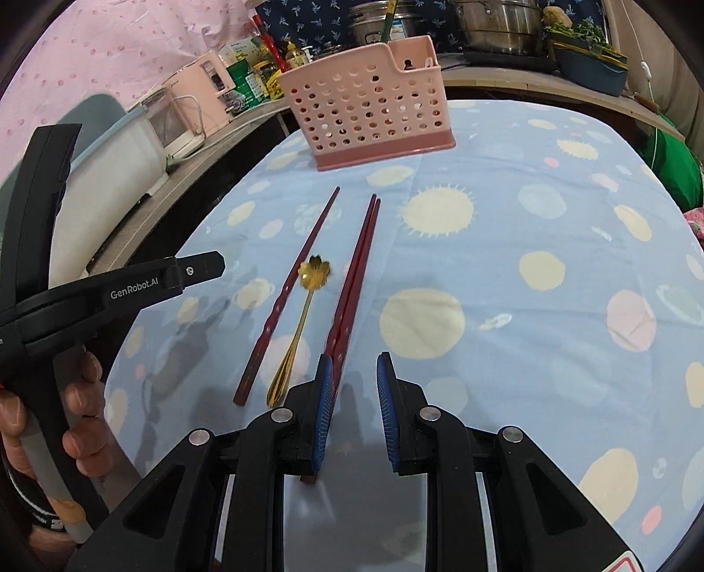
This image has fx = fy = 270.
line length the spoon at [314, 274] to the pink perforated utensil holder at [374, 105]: 0.206 metres.
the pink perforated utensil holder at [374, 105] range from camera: 0.249 metres.
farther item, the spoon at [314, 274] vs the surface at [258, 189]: The surface at [258, 189].
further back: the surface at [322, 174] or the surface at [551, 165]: The surface at [322, 174].
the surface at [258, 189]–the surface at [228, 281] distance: 0.183 metres.
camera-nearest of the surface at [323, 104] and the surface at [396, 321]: The surface at [396, 321].
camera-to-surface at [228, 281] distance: 0.252 metres.
